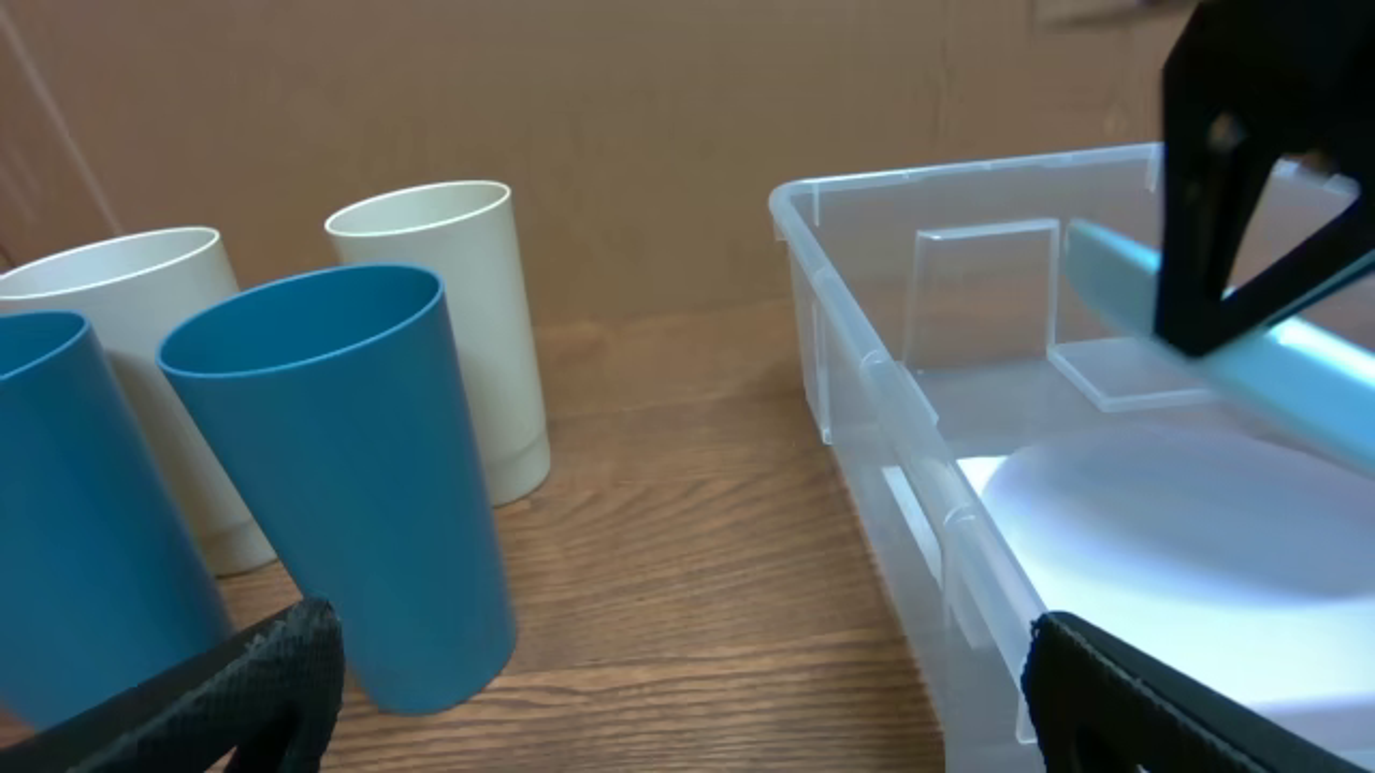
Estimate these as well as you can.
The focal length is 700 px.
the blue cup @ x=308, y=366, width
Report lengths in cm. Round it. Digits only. 8
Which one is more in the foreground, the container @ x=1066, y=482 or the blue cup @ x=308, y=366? blue cup
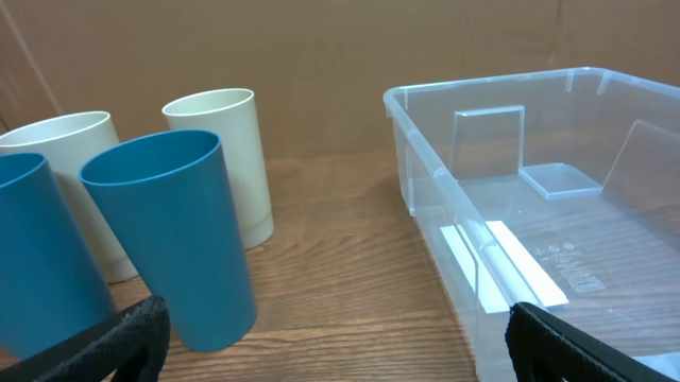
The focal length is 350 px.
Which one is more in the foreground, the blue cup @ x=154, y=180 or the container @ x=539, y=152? blue cup
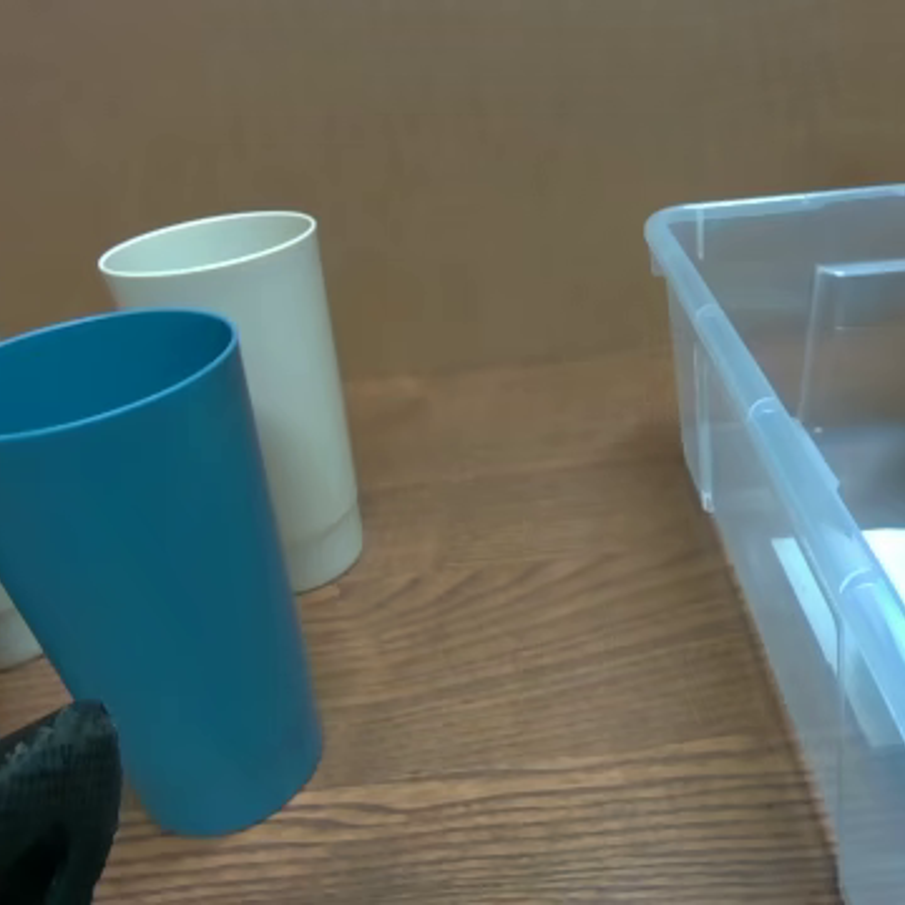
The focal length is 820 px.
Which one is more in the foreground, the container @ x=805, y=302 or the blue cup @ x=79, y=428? blue cup
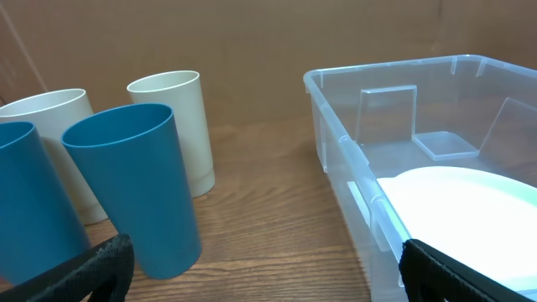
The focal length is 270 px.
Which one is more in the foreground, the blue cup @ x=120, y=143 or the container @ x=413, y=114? blue cup
